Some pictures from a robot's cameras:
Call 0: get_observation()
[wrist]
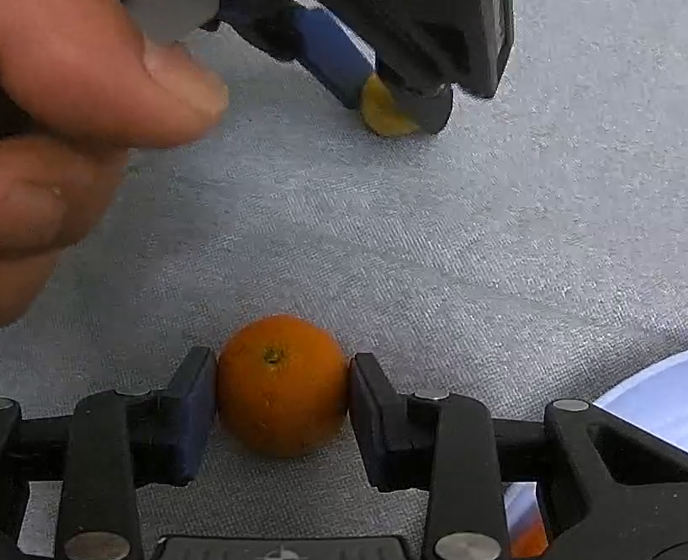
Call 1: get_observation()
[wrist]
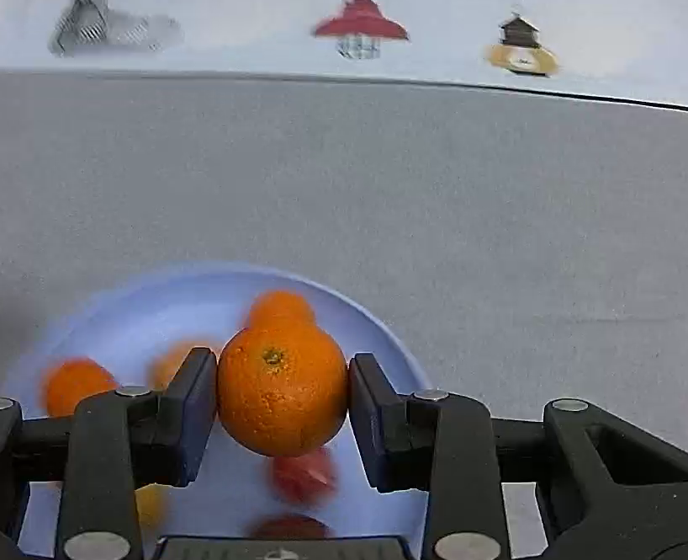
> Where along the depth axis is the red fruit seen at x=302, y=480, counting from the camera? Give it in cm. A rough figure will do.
25
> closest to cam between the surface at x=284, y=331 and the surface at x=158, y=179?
surface at x=284, y=331
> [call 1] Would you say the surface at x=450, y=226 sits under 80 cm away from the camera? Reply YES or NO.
YES.
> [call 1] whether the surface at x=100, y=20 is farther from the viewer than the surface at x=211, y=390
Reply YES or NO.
YES.
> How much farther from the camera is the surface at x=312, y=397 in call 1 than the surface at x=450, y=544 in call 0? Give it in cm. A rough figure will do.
8
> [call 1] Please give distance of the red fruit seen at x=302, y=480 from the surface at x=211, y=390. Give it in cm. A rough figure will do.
13
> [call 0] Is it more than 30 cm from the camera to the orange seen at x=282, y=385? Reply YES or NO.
NO.
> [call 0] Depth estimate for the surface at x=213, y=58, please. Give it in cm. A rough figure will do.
26
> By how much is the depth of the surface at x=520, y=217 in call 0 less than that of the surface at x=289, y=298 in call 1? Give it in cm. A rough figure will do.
9
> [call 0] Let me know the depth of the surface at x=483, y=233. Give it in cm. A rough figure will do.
21
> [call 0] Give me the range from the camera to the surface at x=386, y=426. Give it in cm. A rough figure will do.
11
